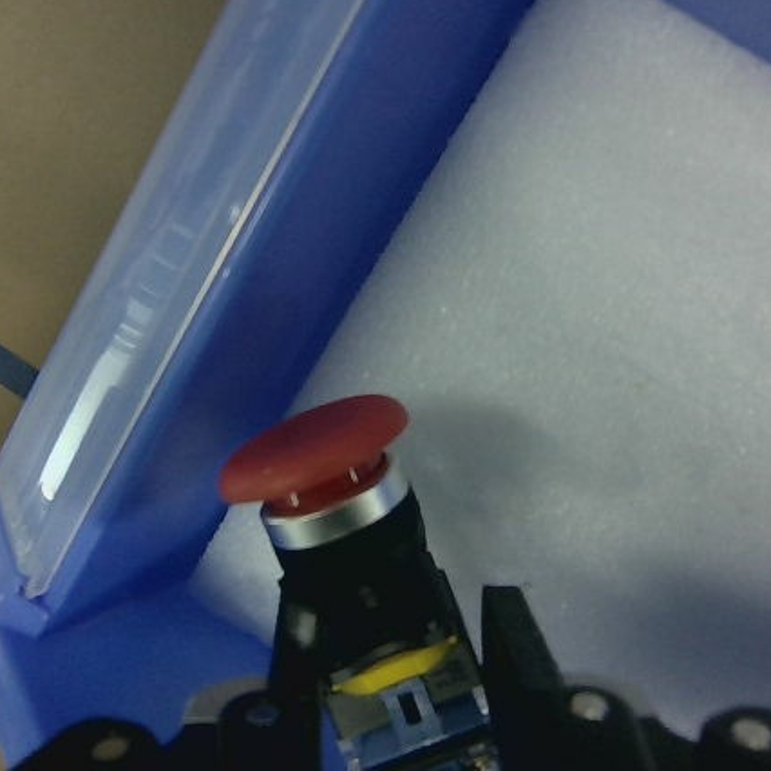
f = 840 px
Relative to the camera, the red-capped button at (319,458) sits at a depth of 6 in.
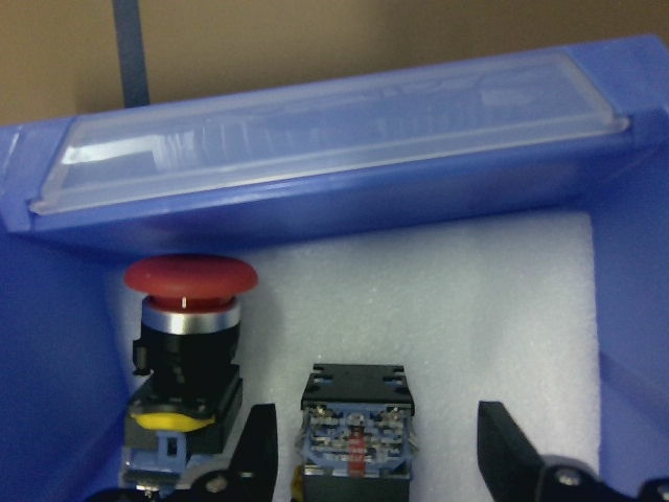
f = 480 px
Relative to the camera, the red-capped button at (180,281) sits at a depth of 5 in.
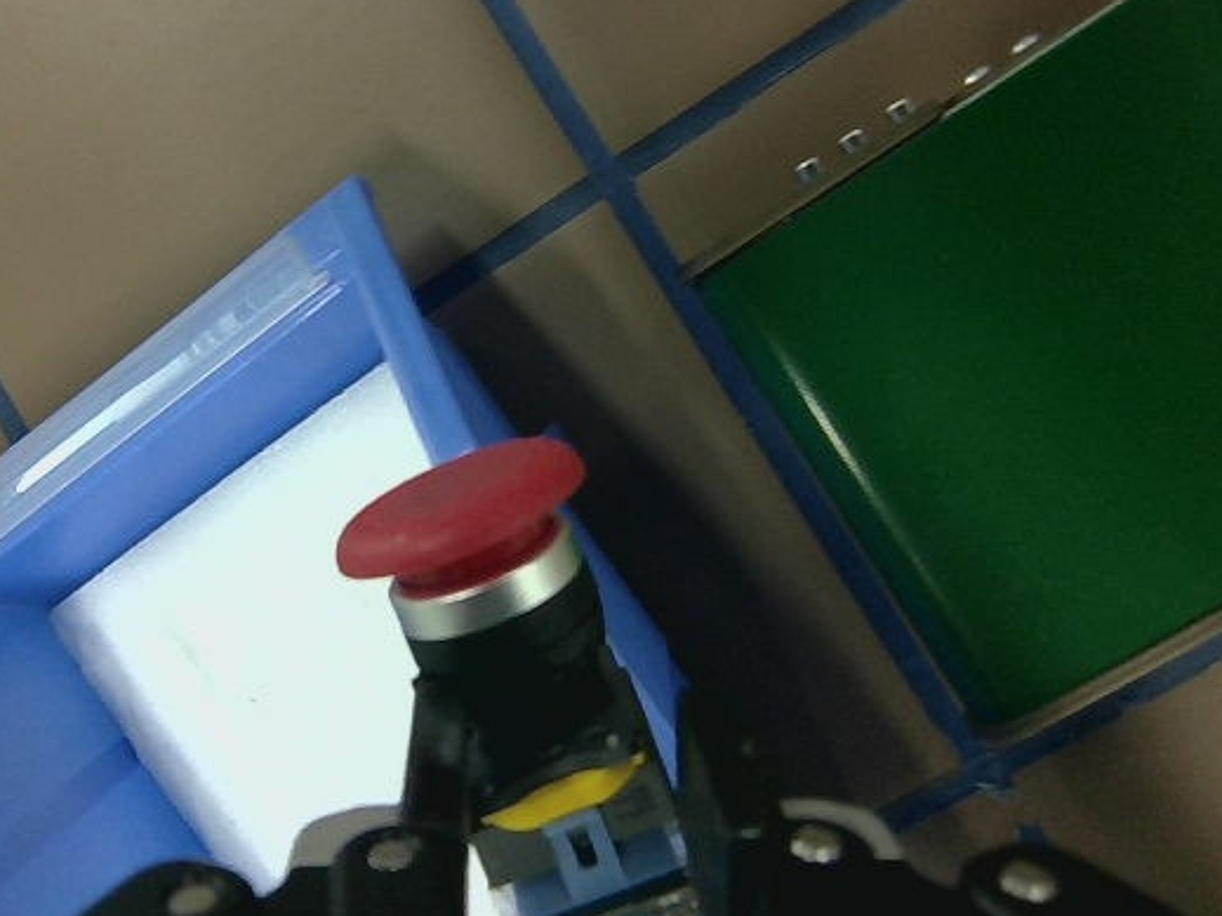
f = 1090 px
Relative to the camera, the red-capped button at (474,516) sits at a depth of 6 in.
